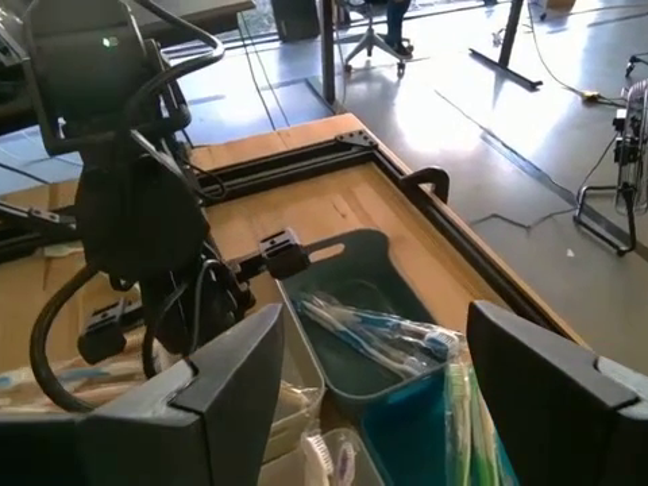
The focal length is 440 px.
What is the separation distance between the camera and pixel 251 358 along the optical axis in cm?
7.7

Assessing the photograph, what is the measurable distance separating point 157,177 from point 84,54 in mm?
96

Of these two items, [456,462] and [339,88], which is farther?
[339,88]

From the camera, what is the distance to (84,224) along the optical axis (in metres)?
0.227

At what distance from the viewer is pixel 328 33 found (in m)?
2.534

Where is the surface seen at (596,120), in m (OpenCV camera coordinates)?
(1.609, -0.723, 2.492)

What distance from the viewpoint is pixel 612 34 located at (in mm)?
3433

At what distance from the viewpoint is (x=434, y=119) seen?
258.3cm

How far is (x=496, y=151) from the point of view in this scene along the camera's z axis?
230.0 cm

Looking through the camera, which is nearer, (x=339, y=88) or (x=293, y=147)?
(x=293, y=147)

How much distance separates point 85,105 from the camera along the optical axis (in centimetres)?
26.6

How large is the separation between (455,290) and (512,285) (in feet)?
0.229

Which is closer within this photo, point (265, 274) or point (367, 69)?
point (265, 274)

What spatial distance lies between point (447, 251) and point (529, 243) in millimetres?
1368

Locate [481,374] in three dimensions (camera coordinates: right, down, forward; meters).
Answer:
(0.035, 0.029, 0.096)

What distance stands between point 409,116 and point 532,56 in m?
1.301

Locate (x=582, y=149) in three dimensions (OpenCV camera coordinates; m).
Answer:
(1.395, -0.506, 2.280)

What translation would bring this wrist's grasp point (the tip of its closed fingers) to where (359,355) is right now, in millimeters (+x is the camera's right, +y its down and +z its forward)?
(25, 106, 373)

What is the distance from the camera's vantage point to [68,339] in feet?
1.727

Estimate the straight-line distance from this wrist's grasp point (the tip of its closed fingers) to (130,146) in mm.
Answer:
176

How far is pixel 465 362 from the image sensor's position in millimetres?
381

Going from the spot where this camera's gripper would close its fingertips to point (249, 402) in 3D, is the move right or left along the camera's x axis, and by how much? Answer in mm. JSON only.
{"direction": "left", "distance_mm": 28}

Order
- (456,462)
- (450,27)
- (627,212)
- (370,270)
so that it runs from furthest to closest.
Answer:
(450,27), (627,212), (370,270), (456,462)

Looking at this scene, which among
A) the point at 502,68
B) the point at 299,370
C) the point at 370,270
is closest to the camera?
the point at 299,370

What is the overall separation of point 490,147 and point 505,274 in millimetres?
1992

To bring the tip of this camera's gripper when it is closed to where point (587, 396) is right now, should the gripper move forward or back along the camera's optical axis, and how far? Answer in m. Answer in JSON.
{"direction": "back", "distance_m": 0.047}

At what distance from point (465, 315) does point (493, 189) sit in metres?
1.706
